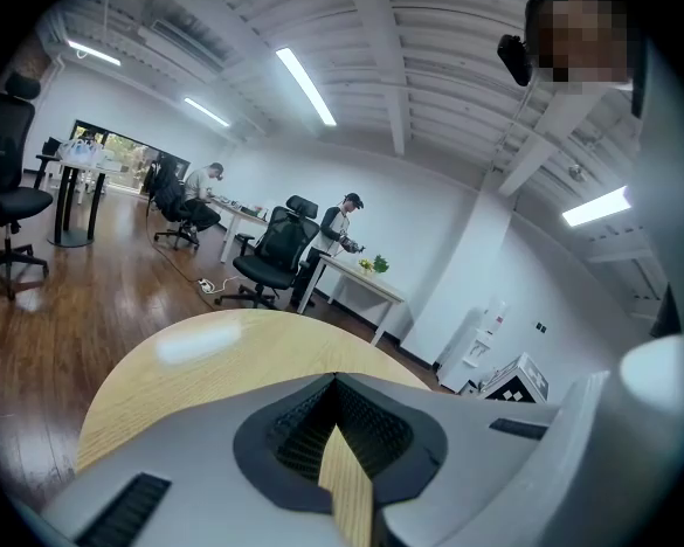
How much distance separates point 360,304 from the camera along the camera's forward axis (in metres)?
2.750

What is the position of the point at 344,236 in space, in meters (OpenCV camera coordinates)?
(0.027, -0.427, 2.031)

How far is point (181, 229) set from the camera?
193.9 cm

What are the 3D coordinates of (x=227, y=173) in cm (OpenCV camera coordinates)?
(-310.9, -277.5, 401.0)

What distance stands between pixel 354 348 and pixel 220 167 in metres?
2.840

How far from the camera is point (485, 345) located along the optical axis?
5.711 feet

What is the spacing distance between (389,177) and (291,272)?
2132 mm

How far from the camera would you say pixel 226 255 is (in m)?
2.256

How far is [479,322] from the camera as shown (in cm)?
191.8

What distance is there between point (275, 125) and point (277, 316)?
5.007m

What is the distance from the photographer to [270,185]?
11.250 feet

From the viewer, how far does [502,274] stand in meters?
1.922

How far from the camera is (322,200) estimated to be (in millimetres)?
2983

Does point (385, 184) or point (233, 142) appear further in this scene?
point (233, 142)

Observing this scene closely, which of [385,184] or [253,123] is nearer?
[385,184]

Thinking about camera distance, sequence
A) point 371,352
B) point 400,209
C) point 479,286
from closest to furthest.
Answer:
1. point 371,352
2. point 479,286
3. point 400,209

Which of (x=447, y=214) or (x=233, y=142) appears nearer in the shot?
(x=447, y=214)

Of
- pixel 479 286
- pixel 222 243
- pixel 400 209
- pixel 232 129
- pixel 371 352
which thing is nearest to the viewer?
pixel 371 352

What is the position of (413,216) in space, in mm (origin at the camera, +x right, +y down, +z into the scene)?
(1038, -832, 2446)

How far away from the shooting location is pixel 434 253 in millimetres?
2348

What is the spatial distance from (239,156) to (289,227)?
4.104 meters

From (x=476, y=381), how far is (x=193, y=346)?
3.051 m

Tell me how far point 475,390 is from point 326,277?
266.8 cm
